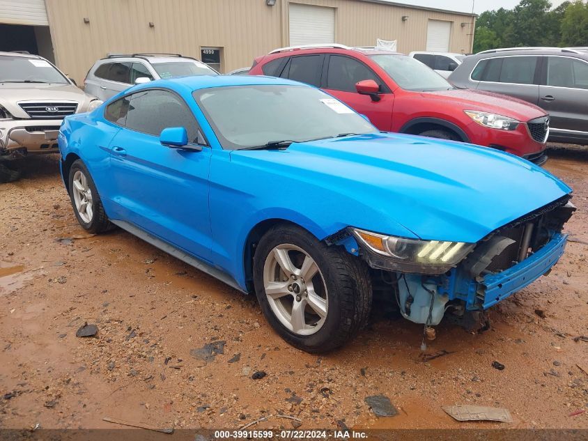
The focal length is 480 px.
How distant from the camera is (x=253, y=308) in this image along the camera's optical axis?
343 cm

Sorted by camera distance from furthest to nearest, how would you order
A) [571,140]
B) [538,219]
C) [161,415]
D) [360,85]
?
1. [571,140]
2. [360,85]
3. [538,219]
4. [161,415]

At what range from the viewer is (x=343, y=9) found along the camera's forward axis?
2151 cm

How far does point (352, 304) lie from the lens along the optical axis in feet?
8.34

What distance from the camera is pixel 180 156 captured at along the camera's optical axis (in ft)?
11.3

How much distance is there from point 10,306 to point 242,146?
2.11m

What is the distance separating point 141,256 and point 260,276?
189cm

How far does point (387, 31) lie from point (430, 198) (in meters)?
23.7

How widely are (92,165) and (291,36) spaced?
16840mm

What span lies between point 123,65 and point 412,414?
363 inches

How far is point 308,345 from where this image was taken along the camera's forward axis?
2.79m

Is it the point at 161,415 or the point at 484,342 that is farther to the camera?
the point at 484,342

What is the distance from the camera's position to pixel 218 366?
281cm

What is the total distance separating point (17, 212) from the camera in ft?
19.1

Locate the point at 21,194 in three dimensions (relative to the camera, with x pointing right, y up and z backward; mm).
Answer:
(-3776, 366, -6651)

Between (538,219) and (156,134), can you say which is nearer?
(538,219)

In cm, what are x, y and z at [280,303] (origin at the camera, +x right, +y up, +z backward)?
(-8, -52, -300)

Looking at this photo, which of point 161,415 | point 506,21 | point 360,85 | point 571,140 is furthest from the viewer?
point 506,21

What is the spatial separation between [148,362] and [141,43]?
14.9 m

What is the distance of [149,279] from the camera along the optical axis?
13.0 feet

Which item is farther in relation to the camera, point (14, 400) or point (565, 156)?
point (565, 156)

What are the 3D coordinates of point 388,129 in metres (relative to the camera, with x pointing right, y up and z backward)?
(1.26, 1.21, -6.43)

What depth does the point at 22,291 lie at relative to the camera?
3777 millimetres
